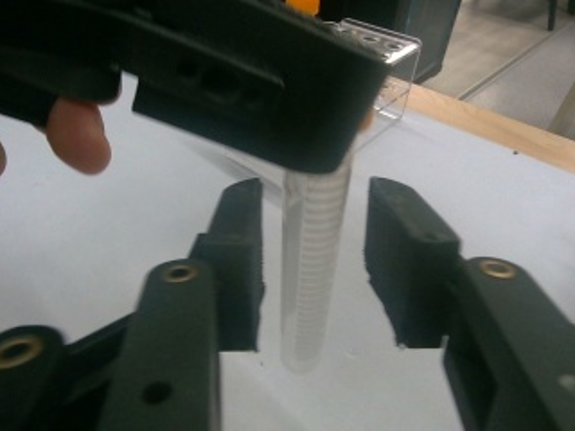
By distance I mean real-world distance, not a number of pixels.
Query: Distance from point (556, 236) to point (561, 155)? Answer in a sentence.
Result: The estimated distance from point (556, 236) to point (561, 155) is 15.3 cm.
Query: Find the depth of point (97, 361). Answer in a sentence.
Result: The range from the camera to point (97, 361) is 6.6 cm.
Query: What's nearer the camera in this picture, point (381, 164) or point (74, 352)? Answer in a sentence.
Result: Between point (74, 352) and point (381, 164), the nearer to the camera turns out to be point (74, 352).
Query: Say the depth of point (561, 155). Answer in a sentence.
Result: Point (561, 155) is at a depth of 37.3 cm.
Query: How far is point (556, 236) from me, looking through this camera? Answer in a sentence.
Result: From the viewpoint of this photo, point (556, 236) is 26.5 cm away.
